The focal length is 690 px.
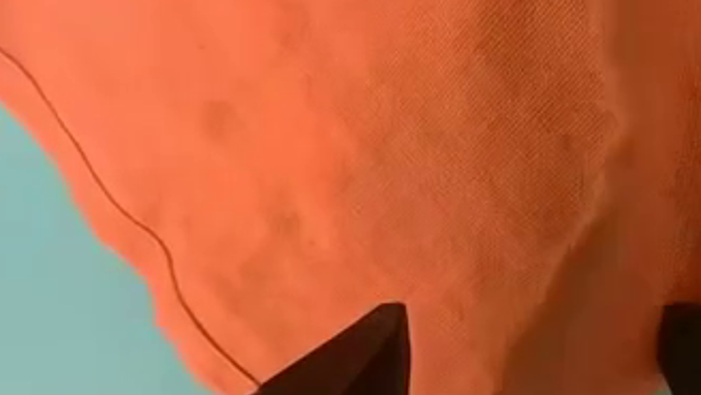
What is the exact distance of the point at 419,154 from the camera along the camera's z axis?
0.405ft

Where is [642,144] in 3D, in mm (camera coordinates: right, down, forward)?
(45, -8, 102)

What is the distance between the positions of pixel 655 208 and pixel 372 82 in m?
0.054

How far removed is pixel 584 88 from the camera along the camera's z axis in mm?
104

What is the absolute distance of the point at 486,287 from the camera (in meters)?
0.120

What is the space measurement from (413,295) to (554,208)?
34 millimetres

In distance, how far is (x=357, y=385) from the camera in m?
0.078

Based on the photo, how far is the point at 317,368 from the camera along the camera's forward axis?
83 millimetres

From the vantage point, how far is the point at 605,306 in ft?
0.363

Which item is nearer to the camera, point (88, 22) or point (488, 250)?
point (488, 250)

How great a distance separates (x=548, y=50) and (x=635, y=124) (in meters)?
0.018

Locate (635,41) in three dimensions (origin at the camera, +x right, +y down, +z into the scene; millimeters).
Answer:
(43, -24, 100)

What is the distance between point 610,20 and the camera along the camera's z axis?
0.099 meters

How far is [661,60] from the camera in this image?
99 millimetres

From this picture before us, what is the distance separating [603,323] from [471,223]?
29mm

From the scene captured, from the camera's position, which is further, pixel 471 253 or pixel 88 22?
pixel 88 22

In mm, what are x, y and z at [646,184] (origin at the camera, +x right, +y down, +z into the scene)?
(47, -2, 103)

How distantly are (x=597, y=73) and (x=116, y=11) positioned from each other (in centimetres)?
10.8

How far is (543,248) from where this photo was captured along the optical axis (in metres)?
0.112

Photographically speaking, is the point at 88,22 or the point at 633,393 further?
the point at 88,22

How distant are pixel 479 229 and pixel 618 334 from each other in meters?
0.030
